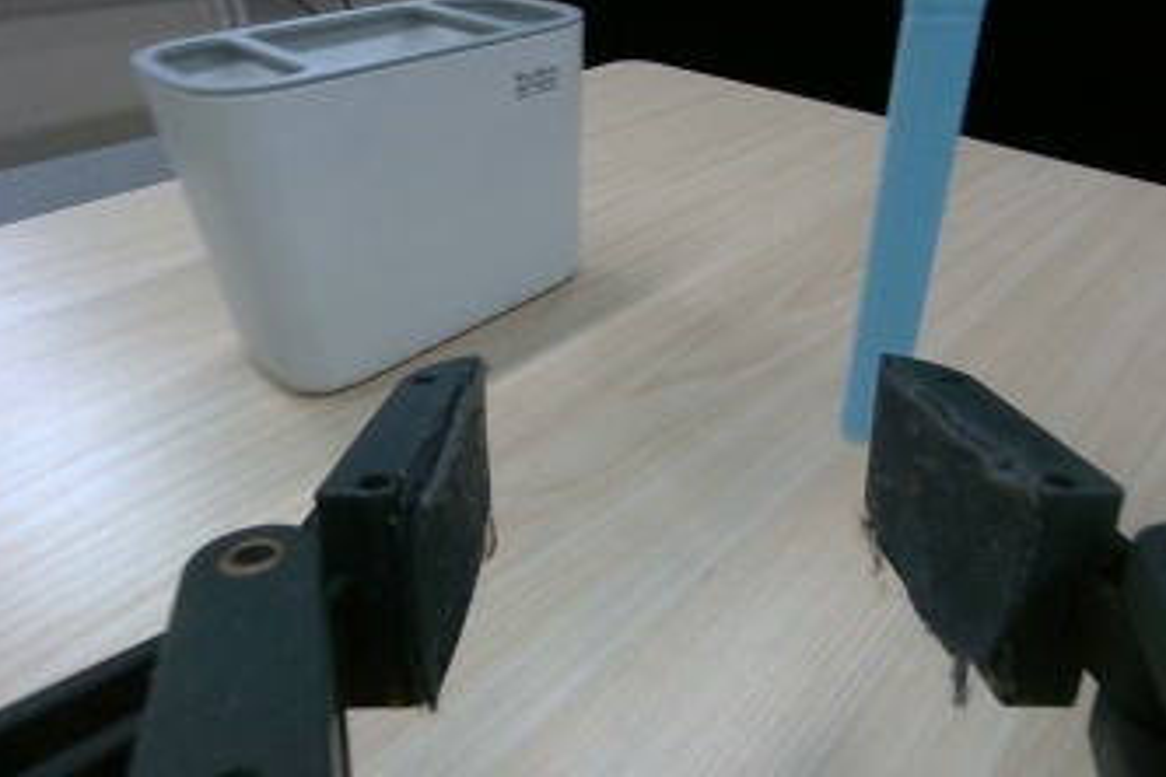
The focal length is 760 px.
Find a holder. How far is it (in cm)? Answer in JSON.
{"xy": [369, 183], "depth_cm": 24.6}
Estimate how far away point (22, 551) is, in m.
0.22
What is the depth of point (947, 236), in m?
0.39
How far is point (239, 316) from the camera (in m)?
0.27
